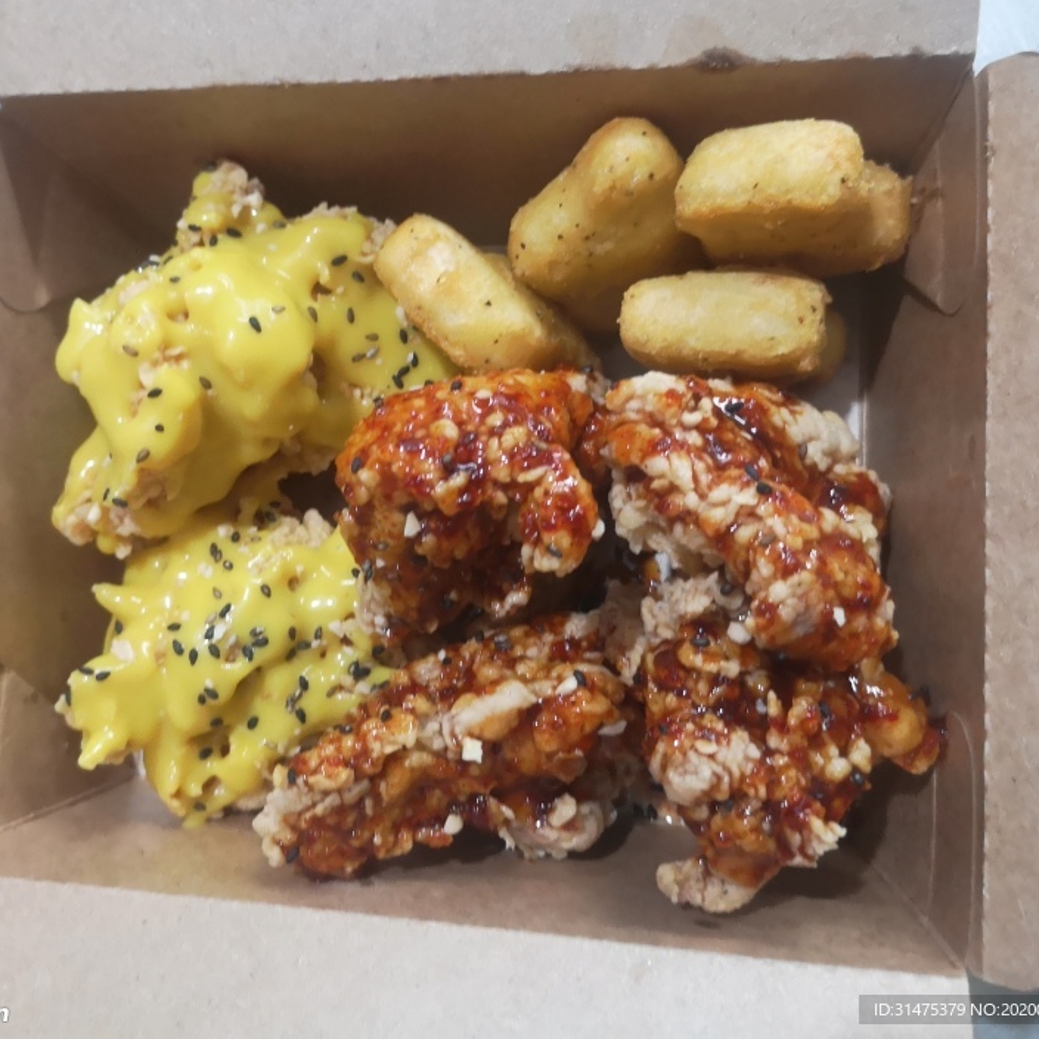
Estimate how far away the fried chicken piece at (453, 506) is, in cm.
22.4
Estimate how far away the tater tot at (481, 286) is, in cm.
23.5
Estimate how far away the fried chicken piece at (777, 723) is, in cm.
20.3
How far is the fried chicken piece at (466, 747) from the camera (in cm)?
21.3
